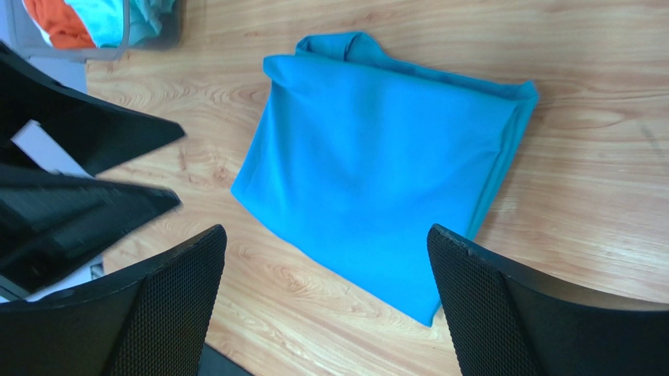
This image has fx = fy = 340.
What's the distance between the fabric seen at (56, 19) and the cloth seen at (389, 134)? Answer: The estimated distance from the cloth seen at (389, 134) to the fabric seen at (56, 19) is 444mm.
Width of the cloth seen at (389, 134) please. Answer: Edge to edge, the cloth seen at (389, 134) spans 217mm.
